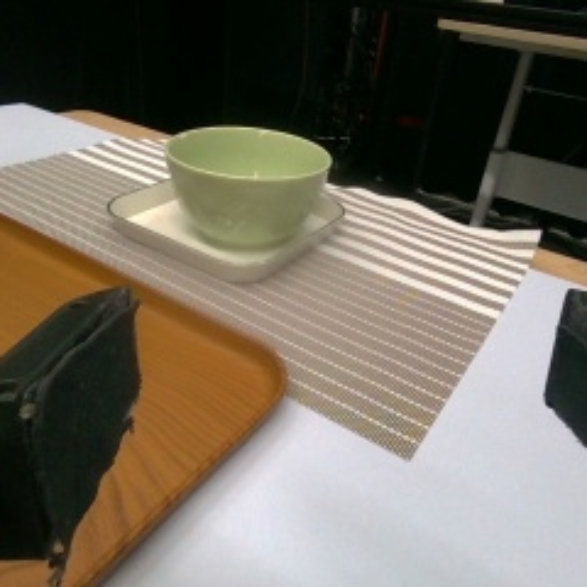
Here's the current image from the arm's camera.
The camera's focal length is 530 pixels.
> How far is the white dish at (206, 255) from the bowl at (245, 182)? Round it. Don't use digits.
Six centimetres.
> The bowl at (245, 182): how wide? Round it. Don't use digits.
Ten centimetres.
